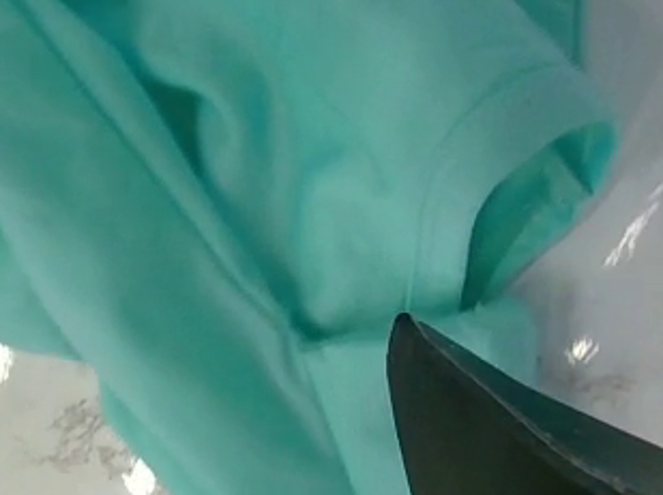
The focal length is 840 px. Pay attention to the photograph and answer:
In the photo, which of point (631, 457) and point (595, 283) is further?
point (595, 283)

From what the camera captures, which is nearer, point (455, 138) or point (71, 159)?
point (455, 138)

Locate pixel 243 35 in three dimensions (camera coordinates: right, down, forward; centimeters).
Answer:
(-2.6, -6.1, 23.9)

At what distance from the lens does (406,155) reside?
0.662 ft

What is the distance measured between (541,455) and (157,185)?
0.576 ft

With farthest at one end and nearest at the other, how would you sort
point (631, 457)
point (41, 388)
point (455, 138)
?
point (41, 388)
point (455, 138)
point (631, 457)

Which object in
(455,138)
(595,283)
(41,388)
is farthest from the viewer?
(41,388)

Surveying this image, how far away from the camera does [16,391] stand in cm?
37.0

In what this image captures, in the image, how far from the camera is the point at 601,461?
0.298 feet

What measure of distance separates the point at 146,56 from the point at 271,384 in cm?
10.6

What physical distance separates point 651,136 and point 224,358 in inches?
4.98

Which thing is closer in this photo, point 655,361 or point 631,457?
point 631,457

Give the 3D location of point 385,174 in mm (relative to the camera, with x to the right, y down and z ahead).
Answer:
(12, -18, 211)

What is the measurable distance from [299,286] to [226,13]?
0.082 metres

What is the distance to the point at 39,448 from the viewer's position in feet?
1.242

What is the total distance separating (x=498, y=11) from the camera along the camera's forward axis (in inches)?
7.24

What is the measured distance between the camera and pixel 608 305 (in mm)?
236

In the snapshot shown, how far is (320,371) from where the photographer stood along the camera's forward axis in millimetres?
243

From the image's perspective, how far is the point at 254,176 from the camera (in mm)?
248

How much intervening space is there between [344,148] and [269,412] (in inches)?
3.18

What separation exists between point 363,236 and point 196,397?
68 mm

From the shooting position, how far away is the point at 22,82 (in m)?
0.243

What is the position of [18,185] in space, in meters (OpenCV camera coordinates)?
(-0.094, -0.019, 0.241)
